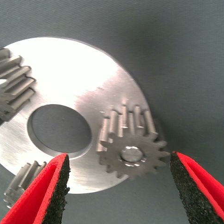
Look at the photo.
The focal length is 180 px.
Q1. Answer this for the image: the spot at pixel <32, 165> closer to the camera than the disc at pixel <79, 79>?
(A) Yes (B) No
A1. (B) No

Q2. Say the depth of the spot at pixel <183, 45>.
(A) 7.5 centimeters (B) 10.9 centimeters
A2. (B) 10.9 centimeters

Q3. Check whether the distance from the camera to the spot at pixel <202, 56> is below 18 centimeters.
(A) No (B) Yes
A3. (B) Yes

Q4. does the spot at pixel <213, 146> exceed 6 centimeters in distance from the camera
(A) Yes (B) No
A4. (A) Yes

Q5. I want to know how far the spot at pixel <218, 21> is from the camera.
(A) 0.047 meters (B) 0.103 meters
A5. (B) 0.103 meters

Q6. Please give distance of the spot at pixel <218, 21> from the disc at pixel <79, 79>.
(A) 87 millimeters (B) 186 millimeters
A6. (A) 87 millimeters

